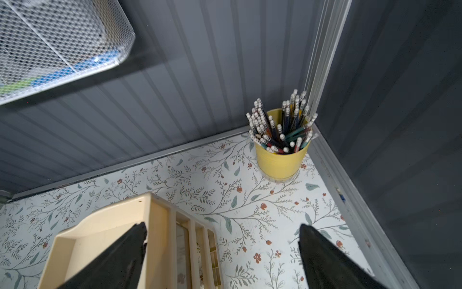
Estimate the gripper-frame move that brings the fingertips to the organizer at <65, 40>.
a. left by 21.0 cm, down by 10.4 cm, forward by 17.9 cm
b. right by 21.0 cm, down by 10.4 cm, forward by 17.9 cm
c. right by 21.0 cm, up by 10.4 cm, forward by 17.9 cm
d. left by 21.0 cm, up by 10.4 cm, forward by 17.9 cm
d
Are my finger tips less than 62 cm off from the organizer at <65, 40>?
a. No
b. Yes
b
